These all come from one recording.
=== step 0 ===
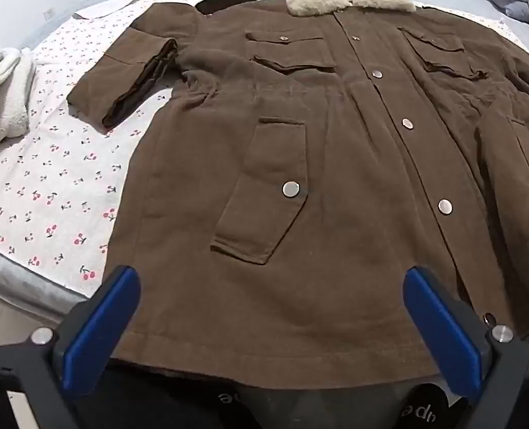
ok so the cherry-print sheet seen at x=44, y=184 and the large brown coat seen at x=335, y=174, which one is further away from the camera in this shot the cherry-print sheet
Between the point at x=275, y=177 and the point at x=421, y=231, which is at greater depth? the point at x=275, y=177
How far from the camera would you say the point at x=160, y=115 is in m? 0.296 m
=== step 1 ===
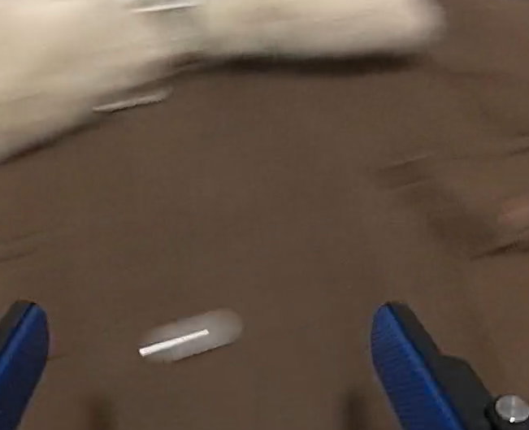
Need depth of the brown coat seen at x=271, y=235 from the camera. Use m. 0.183 m
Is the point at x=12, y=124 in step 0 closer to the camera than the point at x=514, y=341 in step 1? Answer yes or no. no
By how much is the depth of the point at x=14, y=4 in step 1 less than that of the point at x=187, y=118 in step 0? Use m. 0.105 m
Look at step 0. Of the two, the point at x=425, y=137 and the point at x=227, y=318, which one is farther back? the point at x=425, y=137
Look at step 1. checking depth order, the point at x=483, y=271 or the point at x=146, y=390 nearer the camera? the point at x=146, y=390
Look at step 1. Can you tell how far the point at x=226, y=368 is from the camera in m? 0.160 m
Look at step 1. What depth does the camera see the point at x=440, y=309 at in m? 0.173 m
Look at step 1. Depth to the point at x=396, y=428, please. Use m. 0.154 m
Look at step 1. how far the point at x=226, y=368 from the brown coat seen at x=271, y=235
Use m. 0.051 m
